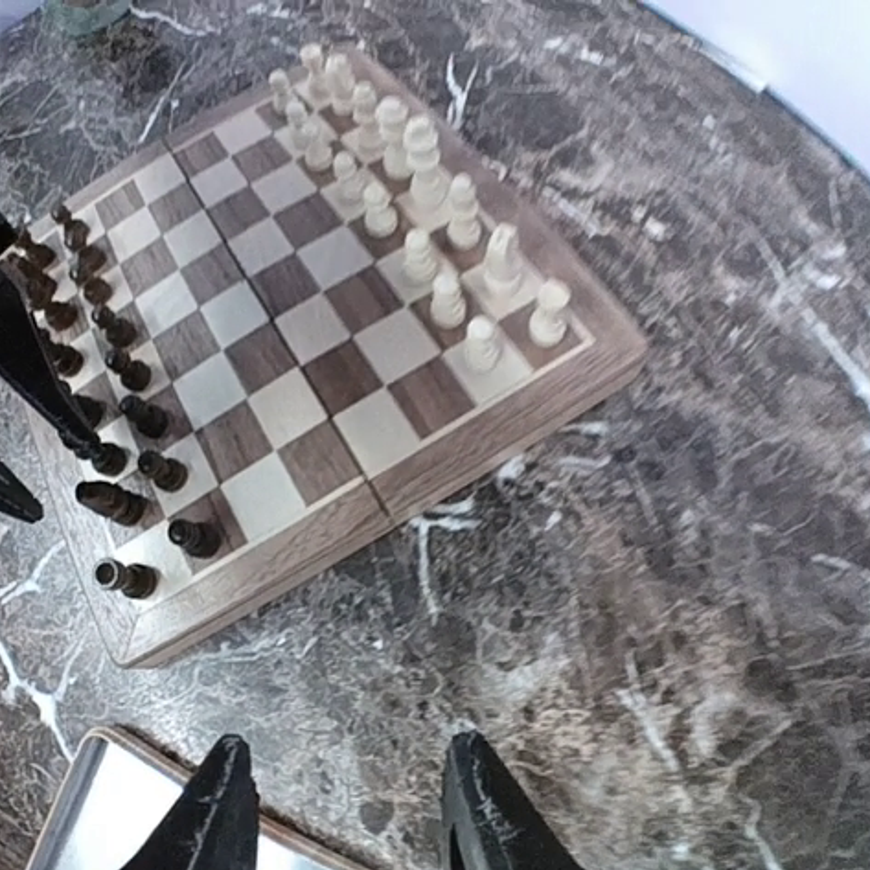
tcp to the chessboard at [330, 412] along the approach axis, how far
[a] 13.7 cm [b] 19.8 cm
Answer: [b]
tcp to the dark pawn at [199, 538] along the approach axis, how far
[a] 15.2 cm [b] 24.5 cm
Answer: [a]
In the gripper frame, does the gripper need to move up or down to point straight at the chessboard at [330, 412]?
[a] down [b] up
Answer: [a]
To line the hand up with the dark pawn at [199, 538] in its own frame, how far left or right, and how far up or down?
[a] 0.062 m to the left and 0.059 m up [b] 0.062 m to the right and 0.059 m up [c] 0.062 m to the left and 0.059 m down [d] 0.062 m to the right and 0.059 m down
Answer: [c]
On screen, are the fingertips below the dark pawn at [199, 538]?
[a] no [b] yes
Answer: [b]
